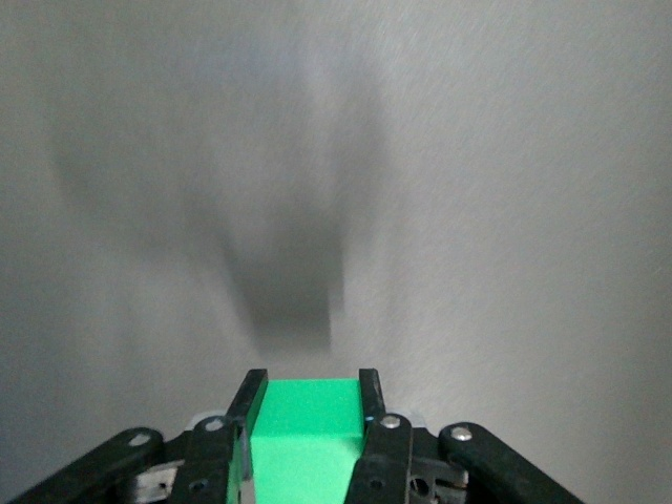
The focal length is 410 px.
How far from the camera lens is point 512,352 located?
0.659 ft

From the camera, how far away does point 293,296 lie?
18.9 cm

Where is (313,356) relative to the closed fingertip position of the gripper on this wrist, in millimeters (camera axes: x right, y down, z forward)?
(-2, -14, 34)

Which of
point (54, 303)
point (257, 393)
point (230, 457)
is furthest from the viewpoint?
point (54, 303)

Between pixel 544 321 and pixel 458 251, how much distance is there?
5.8 cm

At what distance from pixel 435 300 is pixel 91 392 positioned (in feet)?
0.568

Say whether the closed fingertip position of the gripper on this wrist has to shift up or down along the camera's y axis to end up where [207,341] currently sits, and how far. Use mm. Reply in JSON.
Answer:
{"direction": "up", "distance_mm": 22}

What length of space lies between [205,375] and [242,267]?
0.059m

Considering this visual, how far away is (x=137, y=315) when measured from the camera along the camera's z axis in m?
0.188

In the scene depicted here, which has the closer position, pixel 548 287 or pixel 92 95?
pixel 92 95

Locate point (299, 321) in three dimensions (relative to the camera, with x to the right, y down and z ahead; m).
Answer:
(-0.019, 0.031, 0.192)

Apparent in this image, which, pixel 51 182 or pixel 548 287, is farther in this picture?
pixel 548 287

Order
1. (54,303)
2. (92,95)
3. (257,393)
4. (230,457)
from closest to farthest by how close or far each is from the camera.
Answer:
1. (230,457)
2. (257,393)
3. (92,95)
4. (54,303)

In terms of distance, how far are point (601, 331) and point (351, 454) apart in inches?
5.83

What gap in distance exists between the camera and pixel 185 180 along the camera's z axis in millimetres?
174

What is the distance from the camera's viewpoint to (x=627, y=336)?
20.1cm

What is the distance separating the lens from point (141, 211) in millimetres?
176

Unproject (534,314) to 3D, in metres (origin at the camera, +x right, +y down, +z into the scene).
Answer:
(0.095, 0.028, 0.196)

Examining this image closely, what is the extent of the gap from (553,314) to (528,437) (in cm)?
7.0

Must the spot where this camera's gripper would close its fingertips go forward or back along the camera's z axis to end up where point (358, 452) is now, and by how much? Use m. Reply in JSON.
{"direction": "back", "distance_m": 0.038}

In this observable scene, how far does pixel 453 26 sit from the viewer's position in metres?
0.163

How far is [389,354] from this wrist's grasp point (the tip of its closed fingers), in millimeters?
51

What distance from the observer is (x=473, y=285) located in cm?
19.1

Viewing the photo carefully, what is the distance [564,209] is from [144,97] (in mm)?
188

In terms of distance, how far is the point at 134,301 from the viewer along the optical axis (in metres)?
0.186

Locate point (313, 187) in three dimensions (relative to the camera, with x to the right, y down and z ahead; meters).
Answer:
(-0.011, -0.030, 0.177)

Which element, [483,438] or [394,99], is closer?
[483,438]
